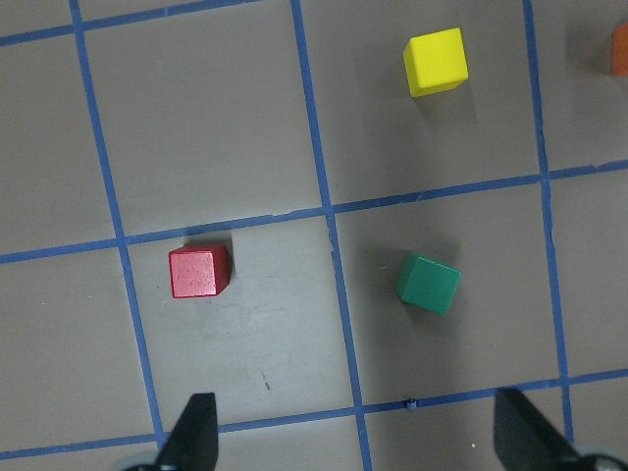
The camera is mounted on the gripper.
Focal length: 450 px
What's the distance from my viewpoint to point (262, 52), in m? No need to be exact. Approximately 0.49 m
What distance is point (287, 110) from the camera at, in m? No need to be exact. Approximately 0.50 m
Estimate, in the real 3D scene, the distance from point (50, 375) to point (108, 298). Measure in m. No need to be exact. Approximately 0.12 m
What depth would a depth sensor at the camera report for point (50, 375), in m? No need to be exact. Approximately 0.53 m
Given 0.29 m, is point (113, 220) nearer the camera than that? No
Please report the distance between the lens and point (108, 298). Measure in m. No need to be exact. Approximately 0.52 m
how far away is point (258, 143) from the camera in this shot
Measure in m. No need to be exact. Approximately 0.50 m
